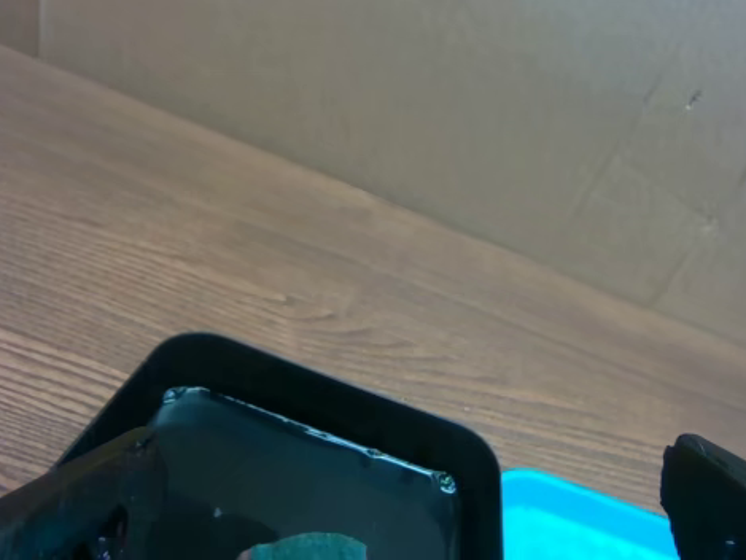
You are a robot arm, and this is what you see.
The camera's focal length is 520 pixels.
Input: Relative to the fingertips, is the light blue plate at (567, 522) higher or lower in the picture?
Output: Lower.
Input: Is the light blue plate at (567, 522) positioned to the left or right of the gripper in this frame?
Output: Right.
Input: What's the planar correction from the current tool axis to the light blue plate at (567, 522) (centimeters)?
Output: Right by 9.3 cm, down by 20.1 cm.
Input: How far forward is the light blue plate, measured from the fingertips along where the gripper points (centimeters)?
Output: Approx. 14.5 cm.
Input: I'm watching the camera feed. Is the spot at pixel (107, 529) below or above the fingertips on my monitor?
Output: Below.
